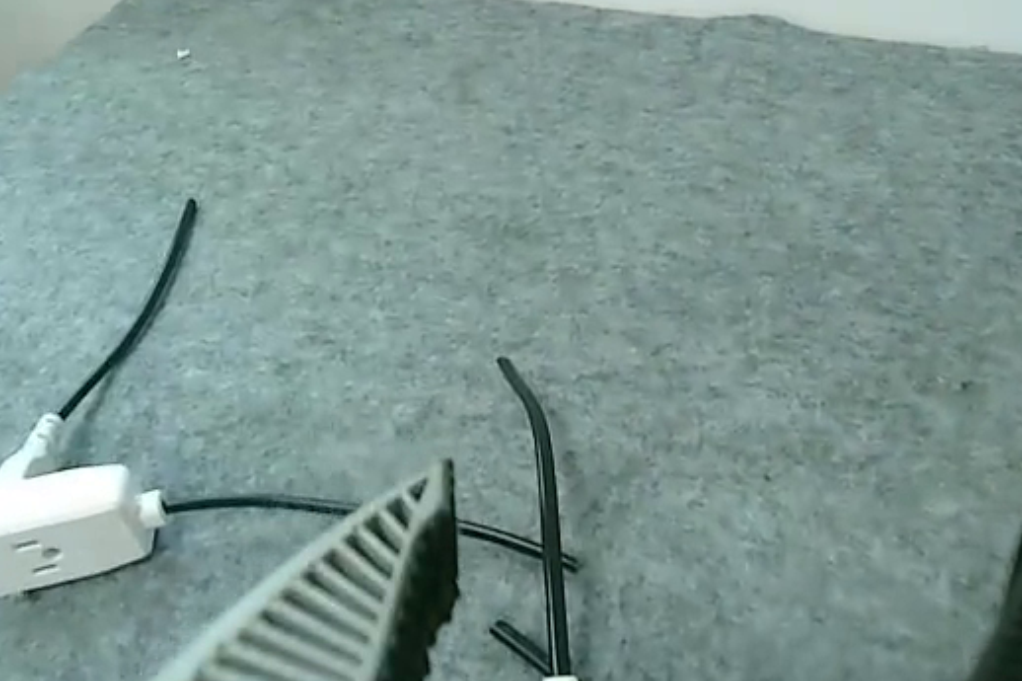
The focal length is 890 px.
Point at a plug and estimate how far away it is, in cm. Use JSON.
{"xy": [64, 526], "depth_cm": 26.3}
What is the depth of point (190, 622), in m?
0.266
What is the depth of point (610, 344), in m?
0.323
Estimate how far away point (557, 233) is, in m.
0.366
